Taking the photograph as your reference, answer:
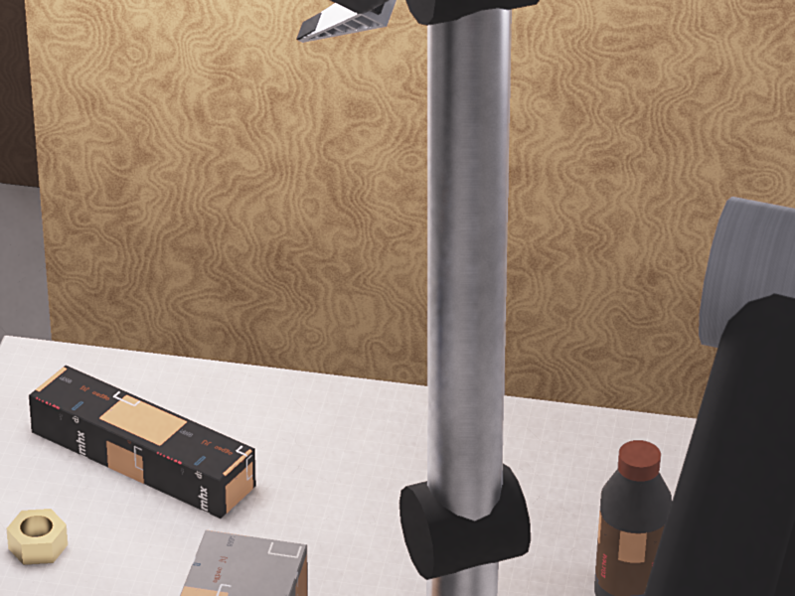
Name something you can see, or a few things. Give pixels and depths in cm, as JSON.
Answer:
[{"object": "bottle", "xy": [631, 521], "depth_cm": 199.4}, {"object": "box", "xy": [143, 441], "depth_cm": 213.7}]

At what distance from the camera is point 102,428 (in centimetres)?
214.9

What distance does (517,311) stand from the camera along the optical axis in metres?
2.387

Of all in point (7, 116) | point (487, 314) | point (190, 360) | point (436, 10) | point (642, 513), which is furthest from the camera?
point (7, 116)

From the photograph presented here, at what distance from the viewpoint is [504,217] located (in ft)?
5.529

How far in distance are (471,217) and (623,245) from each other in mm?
673

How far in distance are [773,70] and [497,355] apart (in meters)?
0.562

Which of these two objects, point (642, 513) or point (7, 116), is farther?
point (7, 116)

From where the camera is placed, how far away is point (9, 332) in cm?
378.8

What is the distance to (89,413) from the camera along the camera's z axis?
2.163 m

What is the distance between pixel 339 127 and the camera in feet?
7.572

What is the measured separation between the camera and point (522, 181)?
230.7cm

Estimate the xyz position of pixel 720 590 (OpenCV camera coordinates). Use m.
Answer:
(0.134, 0.121, 1.168)

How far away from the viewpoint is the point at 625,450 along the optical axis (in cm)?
199.2

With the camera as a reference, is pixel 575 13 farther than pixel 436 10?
Yes

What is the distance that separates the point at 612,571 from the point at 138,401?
0.401m

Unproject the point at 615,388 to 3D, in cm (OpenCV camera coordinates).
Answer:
(18.7, 7.8, 241.8)

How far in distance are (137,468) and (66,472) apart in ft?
0.194
